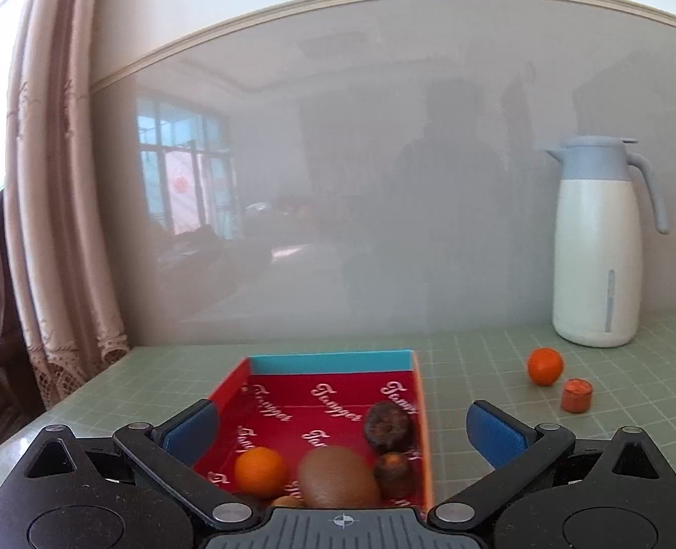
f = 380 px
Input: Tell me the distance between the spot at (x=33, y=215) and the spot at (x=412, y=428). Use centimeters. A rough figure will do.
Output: I'd say 67 centimeters.
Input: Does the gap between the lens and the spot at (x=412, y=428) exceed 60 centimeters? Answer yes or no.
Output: no
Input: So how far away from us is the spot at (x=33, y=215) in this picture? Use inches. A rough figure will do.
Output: Looks like 20 inches.
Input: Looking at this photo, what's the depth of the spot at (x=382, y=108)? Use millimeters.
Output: The camera is 521 millimeters from the spot at (x=382, y=108).
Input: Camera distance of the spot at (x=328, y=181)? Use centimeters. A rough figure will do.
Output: Roughly 56 centimeters.
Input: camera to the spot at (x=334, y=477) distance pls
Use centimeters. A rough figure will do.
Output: It's 20 centimeters away.
